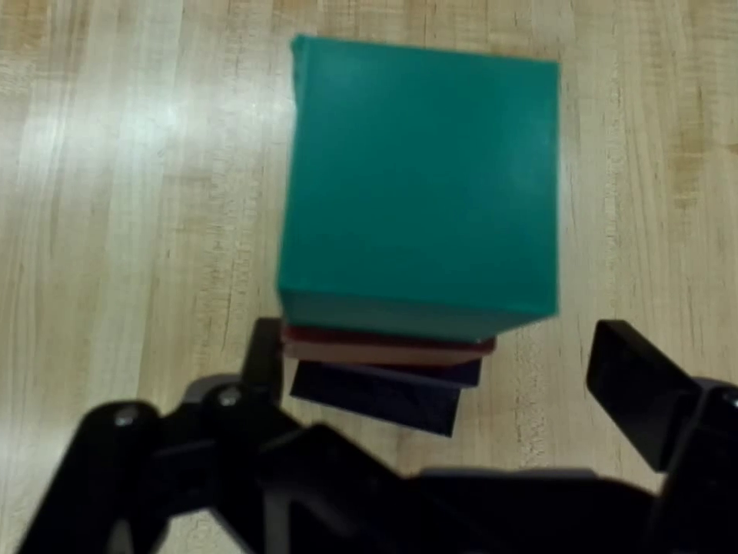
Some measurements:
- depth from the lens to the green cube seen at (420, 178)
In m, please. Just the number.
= 0.092
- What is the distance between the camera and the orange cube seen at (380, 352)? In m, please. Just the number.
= 0.144
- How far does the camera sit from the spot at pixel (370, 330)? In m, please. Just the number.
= 0.127
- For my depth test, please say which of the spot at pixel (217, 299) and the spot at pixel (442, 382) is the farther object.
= spot at pixel (217, 299)
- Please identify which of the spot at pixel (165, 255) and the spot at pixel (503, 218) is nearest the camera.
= spot at pixel (503, 218)
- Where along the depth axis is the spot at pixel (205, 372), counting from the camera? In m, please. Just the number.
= 0.288
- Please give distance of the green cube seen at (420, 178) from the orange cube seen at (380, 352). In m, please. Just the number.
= 0.063
